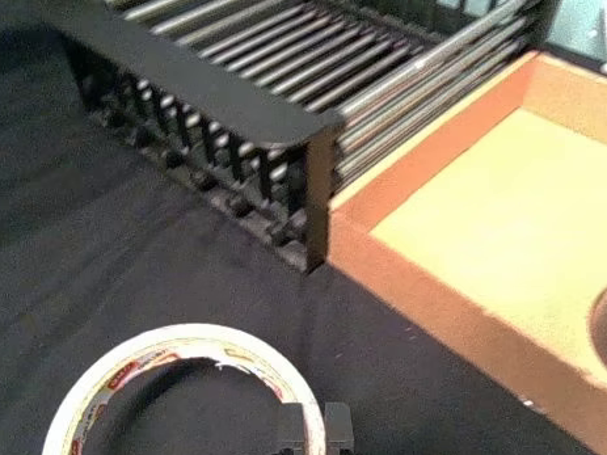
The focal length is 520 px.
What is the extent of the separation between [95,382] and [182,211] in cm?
13.7

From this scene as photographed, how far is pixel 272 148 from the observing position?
0.643ft

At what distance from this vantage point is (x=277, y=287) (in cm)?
25.7

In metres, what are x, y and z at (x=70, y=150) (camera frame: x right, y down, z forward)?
(-0.155, -0.051, 0.342)

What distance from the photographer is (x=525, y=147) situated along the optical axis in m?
0.332

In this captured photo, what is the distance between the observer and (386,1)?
0.418 meters

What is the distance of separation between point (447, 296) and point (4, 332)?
0.206m

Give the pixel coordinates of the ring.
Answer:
[181, 340]

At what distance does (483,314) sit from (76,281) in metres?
0.198

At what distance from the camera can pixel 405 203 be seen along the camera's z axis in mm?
297

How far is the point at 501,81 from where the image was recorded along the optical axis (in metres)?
0.318

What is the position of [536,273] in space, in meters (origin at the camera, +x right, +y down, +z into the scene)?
(0.117, 0.023, 0.259)

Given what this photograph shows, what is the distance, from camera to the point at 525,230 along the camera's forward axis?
0.920 feet

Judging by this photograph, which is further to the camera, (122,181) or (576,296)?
(122,181)

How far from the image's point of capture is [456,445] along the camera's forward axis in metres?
0.200

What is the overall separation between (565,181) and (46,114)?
1.153 feet

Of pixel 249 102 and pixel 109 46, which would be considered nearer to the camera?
pixel 249 102

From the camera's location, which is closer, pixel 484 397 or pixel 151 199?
pixel 484 397
